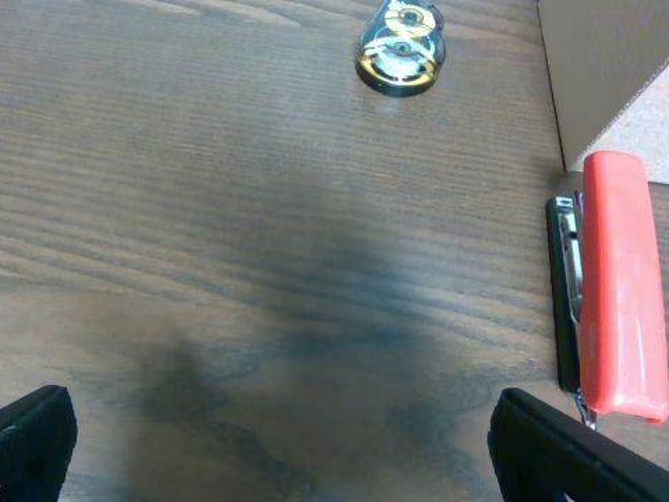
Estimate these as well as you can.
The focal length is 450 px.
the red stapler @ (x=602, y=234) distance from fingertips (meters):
0.144
